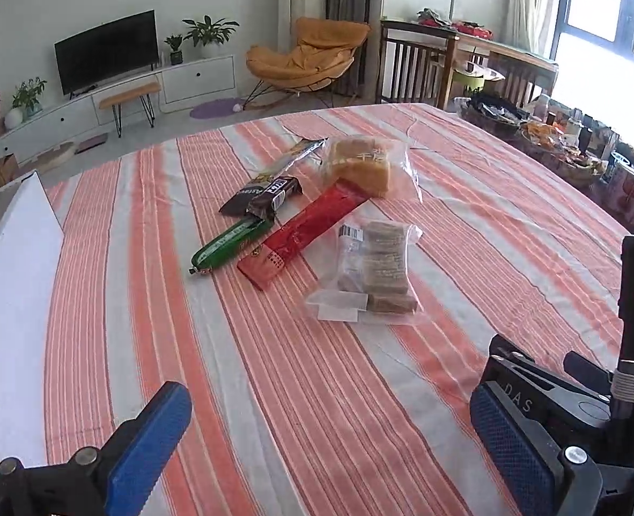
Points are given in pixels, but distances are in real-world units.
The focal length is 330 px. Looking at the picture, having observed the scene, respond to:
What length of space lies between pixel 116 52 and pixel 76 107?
532mm

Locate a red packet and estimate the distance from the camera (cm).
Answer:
(302,236), 28.6 cm

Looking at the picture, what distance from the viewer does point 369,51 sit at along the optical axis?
7.096ft

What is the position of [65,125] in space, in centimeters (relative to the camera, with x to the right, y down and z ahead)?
(-198.8, -110.5, 190.2)

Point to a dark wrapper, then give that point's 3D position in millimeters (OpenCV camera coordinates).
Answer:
(267, 195), at (-47, -61, 313)

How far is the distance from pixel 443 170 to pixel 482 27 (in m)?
2.744

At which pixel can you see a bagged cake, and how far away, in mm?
(361,164), 353 mm

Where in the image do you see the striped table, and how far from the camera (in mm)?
(324, 429), 185 mm

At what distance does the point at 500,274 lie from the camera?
0.949 ft

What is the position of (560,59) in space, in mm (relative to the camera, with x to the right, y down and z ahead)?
(2243, -1964, 2063)

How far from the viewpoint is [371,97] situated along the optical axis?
2349 mm

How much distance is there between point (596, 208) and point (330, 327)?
516mm

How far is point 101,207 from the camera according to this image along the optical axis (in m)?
0.381

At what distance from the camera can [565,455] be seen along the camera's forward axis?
0.054 meters

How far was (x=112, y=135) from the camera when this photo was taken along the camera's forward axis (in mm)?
2115

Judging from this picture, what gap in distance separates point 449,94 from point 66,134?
281.5 centimetres

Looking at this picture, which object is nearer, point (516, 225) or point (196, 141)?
point (516, 225)

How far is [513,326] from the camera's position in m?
0.240

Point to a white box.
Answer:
(2,306)

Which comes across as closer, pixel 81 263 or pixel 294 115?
pixel 81 263

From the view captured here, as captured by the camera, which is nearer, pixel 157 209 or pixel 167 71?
pixel 157 209

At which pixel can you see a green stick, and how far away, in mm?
[230, 244], 290 mm

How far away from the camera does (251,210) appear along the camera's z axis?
0.297m
